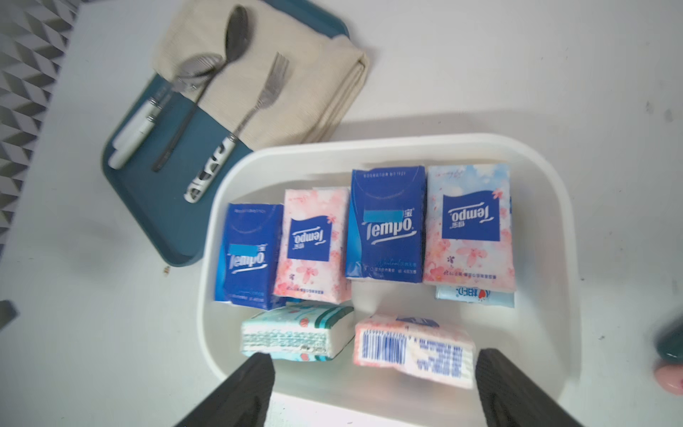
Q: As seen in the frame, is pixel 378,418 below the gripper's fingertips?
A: yes
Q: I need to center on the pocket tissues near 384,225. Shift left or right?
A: right
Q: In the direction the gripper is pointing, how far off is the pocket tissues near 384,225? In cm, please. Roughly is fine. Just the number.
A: 8
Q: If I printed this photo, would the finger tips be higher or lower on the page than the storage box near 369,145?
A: lower
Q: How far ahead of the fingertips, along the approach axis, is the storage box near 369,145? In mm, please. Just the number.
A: 104
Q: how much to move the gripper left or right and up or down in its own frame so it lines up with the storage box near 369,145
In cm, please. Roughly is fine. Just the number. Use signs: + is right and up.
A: 1, 6
